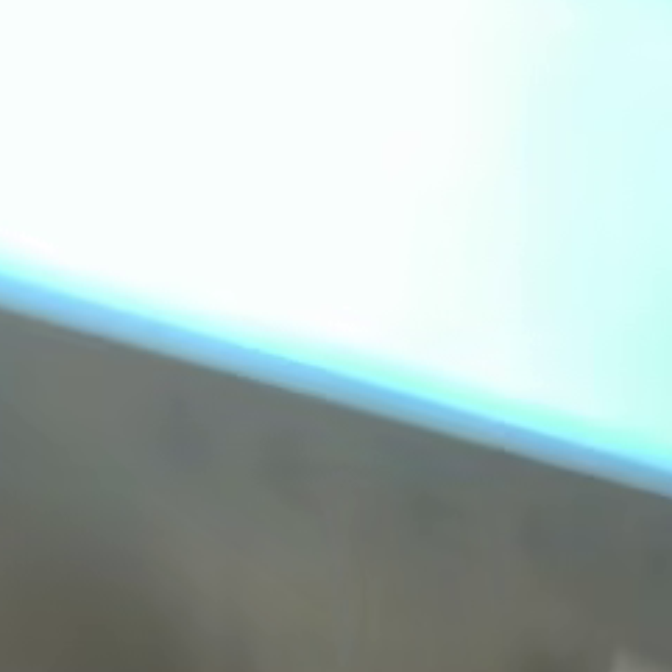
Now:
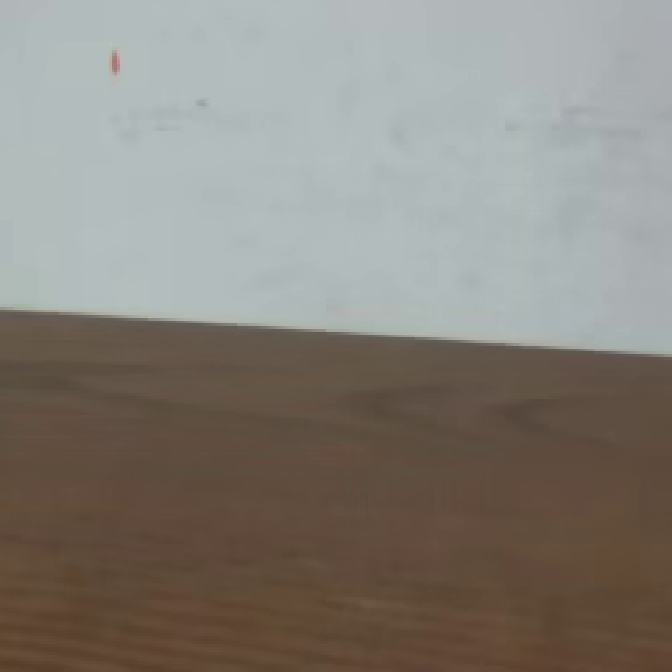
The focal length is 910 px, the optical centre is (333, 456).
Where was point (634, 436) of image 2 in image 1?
[367, 486]
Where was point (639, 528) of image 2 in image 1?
[337, 581]
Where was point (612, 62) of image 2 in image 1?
[421, 189]
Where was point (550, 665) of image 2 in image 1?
out of view
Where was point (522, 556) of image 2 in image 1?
[245, 595]
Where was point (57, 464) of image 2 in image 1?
out of view
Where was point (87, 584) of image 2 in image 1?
out of view
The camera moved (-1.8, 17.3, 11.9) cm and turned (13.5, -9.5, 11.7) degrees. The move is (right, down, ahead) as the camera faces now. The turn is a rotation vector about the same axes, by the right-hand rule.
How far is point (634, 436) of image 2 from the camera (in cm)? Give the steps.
Same point in image 1: (367, 486)
Lens distortion: small
Corrected for the turn = (367, 486) rotated by (-13.5, 9.5, -11.7) degrees = (553, 684)
Disparity in y = 684 - 436 = 248 px
Pixels from centre = 684 - 456 = 228 px
Depth = (focal length · move down - pixels from centre · move ahead) / disparity = (910 · 17.3 - 228 · 11.9) / 248 = (15743 - 2713.2) / 248 = 13029.8 / 248 = 52.5 cm
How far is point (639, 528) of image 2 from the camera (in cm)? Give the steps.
Same point in image 1: (337, 581)
Lens distortion: small
Corrected for the turn = (337, 581) rotated by (-13.5, 9.5, -11.7) degrees = (545, 794)
Disparity in y = 794 - 528 = 266 px
Pixels from centre = 794 - 456 = 338 px
Depth = (focal length · move down - pixels from centre · move ahead) / disparity = (910 · 17.3 - 338 · 11.9) / 266 = (15743 - 4022.2) / 266 = 11720.8 / 266 = 44.1 cm
